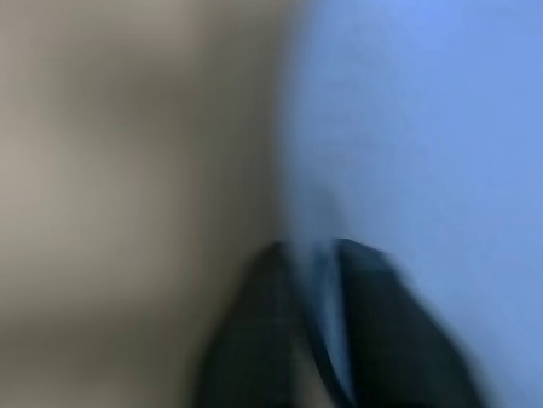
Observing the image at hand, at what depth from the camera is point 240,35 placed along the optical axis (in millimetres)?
108

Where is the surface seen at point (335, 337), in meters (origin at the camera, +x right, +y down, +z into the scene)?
(0.011, 0.023, 0.081)

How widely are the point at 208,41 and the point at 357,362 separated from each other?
75mm

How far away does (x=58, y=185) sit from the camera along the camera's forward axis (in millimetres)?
93

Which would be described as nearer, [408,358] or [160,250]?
[408,358]

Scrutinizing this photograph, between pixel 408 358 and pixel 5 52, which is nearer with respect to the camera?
pixel 408 358

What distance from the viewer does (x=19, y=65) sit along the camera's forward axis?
9.7 centimetres

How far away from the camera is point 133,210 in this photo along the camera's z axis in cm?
9.6

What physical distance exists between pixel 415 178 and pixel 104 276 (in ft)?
0.228

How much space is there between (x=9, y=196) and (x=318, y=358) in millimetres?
66

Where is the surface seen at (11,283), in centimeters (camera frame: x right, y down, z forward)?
(-4.7, 1.5, 8.6)

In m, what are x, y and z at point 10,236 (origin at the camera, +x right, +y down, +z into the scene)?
(-0.049, 0.006, 0.088)

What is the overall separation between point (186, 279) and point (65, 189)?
30 millimetres

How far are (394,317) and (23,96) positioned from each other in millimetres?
82

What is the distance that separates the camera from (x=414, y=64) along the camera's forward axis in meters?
0.114

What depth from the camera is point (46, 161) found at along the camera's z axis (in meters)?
0.094

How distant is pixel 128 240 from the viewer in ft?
0.309

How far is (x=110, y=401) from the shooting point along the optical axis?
8.4cm

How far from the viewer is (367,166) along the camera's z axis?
104 millimetres

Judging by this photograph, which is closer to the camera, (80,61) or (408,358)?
(408,358)
